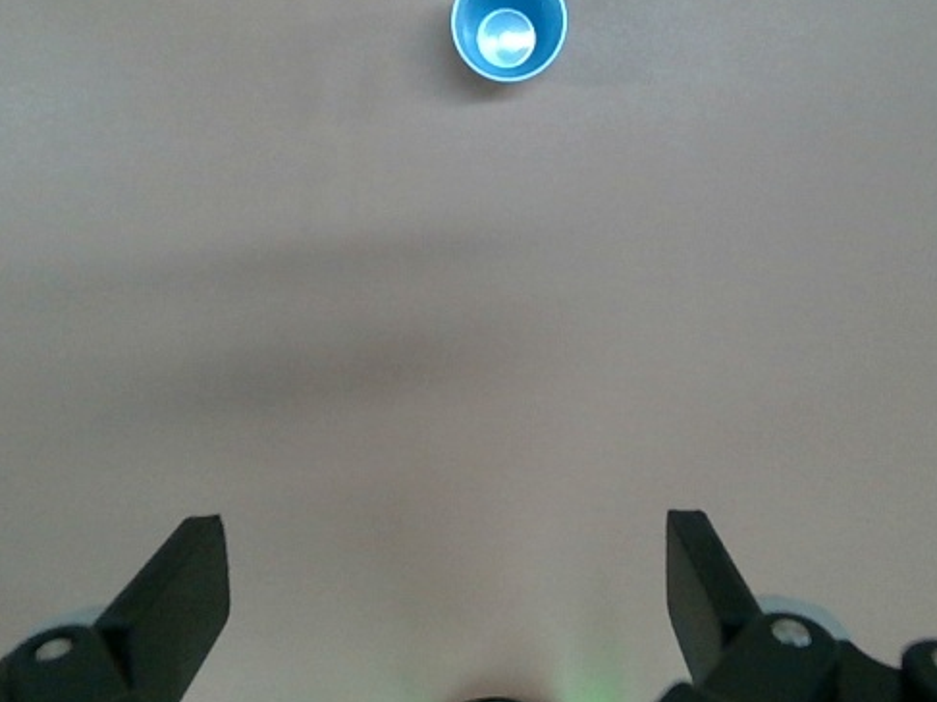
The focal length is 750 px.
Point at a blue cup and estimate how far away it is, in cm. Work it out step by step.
Position in the image: (511, 18)
Endpoints: (452, 22), (565, 22)
Apparent span = 565 - 452 = 113 px
Real span ~ 8.6 cm
Distance = focal length * real span / apparent span = 750 * 8.6 / 113 = 57.1 cm
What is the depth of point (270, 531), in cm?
68.6
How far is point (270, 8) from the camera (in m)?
0.60
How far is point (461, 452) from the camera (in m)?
0.67
